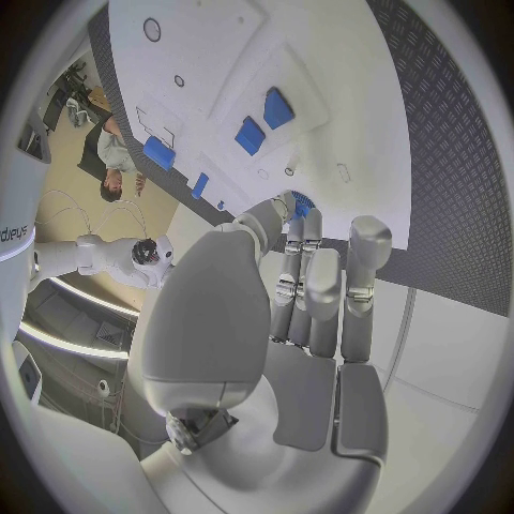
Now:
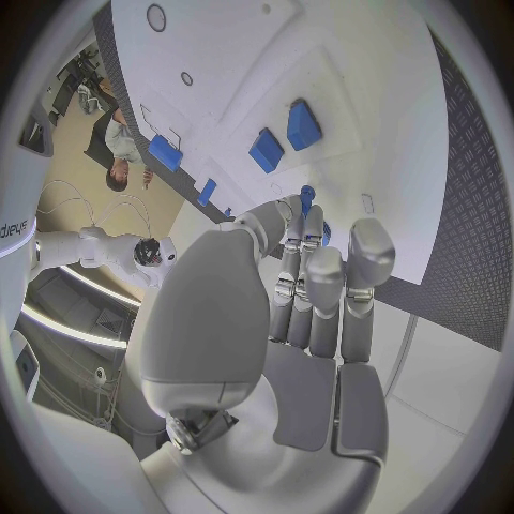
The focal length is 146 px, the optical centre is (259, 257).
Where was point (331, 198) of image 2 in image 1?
[311, 173]
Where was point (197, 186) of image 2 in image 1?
[190, 184]
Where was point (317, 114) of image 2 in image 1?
[288, 98]
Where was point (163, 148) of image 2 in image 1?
[157, 148]
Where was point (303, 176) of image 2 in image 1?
[284, 156]
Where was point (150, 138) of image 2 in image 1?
[143, 141]
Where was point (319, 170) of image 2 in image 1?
[297, 149]
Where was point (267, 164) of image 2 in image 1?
[251, 146]
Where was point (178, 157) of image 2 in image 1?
[171, 156]
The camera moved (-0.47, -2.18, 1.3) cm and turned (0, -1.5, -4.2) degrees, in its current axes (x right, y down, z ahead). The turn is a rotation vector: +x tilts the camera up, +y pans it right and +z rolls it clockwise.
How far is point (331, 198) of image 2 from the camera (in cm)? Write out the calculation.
Same point in image 1: (311, 173)
Lens distortion: too large to triangulate
Estimated depth ≈ 12.7 cm
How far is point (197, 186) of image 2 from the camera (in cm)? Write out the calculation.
Same point in image 1: (190, 184)
Lens distortion: too large to triangulate
Estimated depth ≈ 29.3 cm
